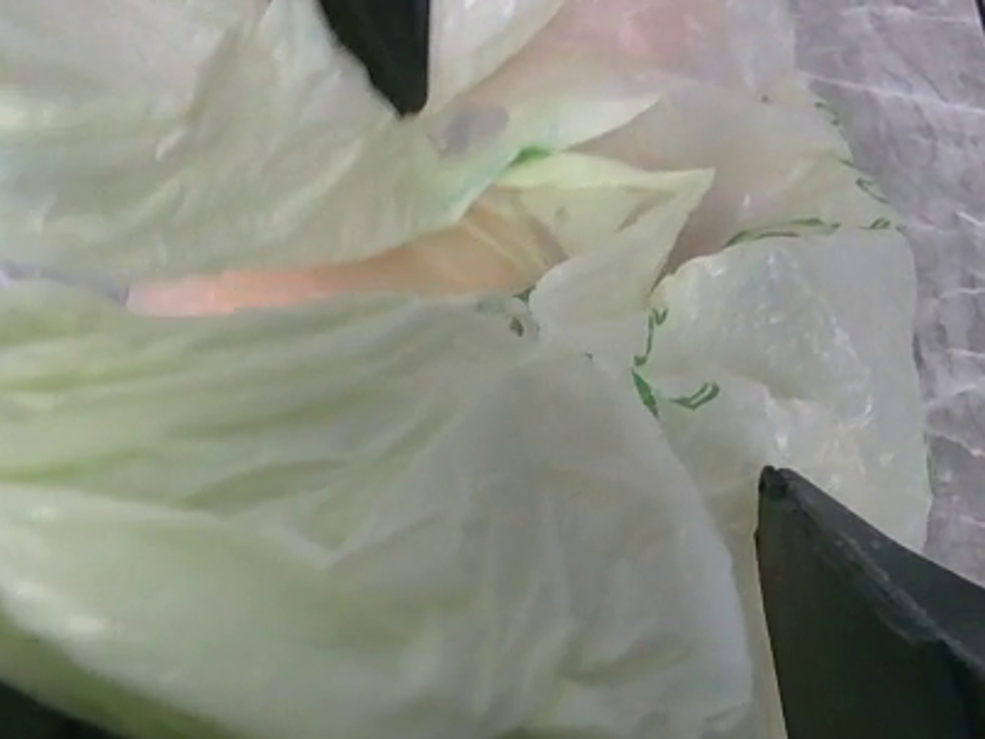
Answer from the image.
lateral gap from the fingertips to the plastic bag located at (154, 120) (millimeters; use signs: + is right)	-63
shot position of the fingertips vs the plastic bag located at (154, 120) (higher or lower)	lower
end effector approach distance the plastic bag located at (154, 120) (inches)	1.8
